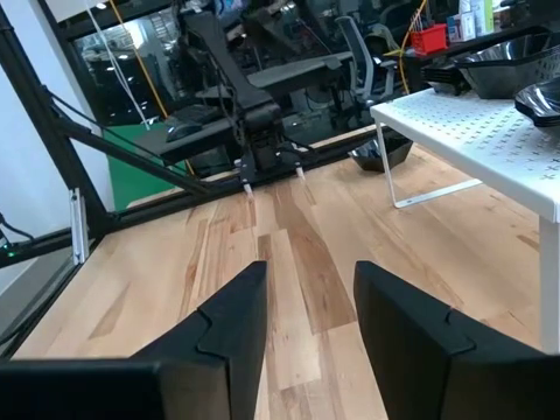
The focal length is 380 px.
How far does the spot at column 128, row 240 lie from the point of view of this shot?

The photo places the spot at column 128, row 240 at a depth of 71.2 cm.

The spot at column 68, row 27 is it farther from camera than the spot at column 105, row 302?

Yep.

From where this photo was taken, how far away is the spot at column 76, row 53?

The spot at column 76, row 53 appears at a camera distance of 346.4 cm.

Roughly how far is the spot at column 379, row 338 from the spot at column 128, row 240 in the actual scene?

In the real scene, the spot at column 379, row 338 and the spot at column 128, row 240 are separated by 69.7 cm, point to point.

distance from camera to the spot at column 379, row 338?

The spot at column 379, row 338 appears at a camera distance of 8.6 cm.

